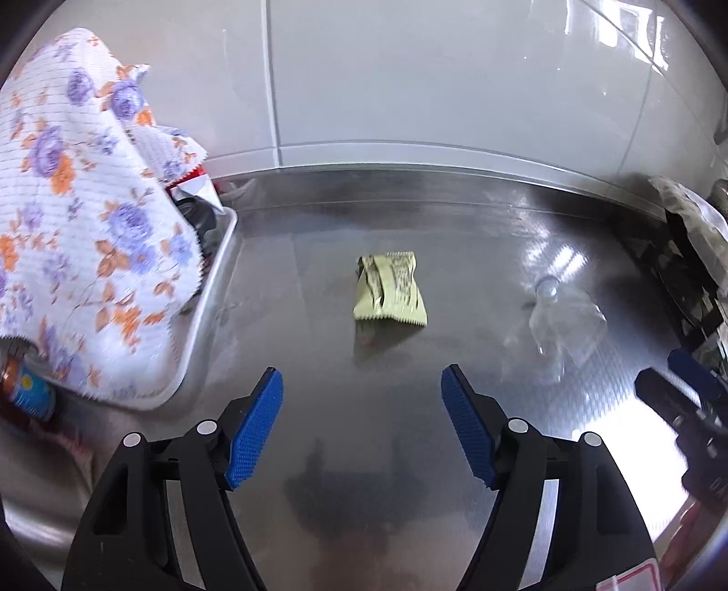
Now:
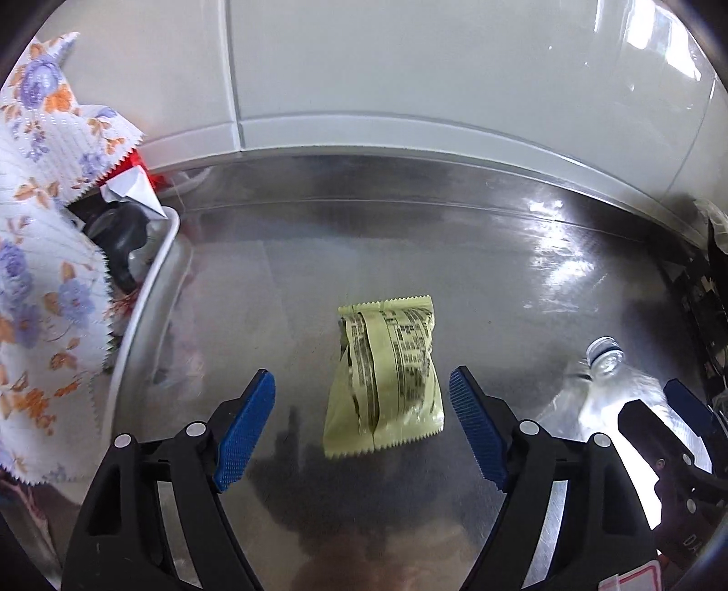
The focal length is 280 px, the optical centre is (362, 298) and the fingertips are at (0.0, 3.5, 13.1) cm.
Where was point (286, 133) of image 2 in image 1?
[312, 156]
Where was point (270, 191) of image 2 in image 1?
[299, 196]
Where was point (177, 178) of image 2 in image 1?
[228, 187]
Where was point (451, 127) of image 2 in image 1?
[427, 146]
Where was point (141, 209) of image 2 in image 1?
[208, 205]
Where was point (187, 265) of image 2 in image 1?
[239, 252]
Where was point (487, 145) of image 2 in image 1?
[457, 157]
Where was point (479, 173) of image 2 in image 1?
[451, 177]
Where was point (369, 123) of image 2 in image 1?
[369, 147]
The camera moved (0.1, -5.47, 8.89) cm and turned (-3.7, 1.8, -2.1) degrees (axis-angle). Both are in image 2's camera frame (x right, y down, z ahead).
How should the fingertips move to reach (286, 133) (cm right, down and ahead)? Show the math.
Match in image 1: (312, 156)
Lens distortion: too large to triangulate
Estimated depth ≈ 19.5 cm
Right of the camera ≈ -6.3 cm
Down from the camera ≈ -13.6 cm
Offset = (right, down, depth) - fingertips = (-6.3, -13.6, 19.5) - (0.0, 3.5, 13.1) = (-6.3, -17.1, 6.4) cm
Between the fingers? no
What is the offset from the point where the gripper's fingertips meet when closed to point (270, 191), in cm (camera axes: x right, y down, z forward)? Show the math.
Match in image 1: (299, 196)
Lens distortion: too large to triangulate
Estimated depth ≈ 23.2 cm
Right of the camera ≈ -8.4 cm
Down from the camera ≈ -9.8 cm
Offset = (right, down, depth) - fingertips = (-8.4, -9.8, 23.2) - (0.0, 3.5, 13.1) = (-8.4, -13.3, 10.1) cm
Between the fingers? no
